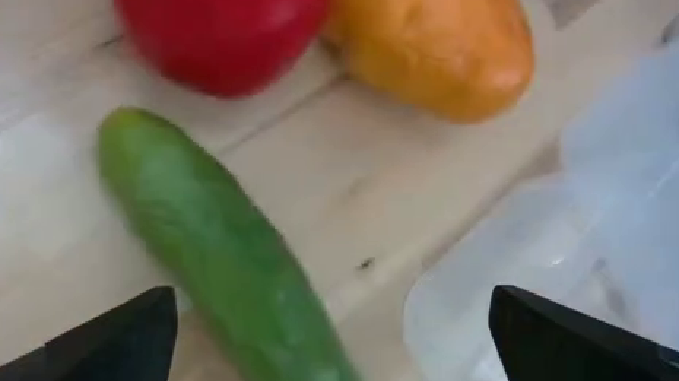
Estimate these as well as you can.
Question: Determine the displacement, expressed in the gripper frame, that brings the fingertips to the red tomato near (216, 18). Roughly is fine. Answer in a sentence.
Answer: Move 0.03 m left, 0.07 m up and 0.05 m forward.

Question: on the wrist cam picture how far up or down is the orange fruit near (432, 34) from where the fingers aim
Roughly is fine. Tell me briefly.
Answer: Just 0.06 m up.

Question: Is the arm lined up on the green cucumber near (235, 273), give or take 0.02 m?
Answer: No.

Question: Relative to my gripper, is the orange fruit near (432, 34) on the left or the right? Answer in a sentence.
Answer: Pretty sure it's right.

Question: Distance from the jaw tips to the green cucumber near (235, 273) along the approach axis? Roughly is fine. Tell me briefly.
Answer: Roughly 0.04 m ahead of the tips.

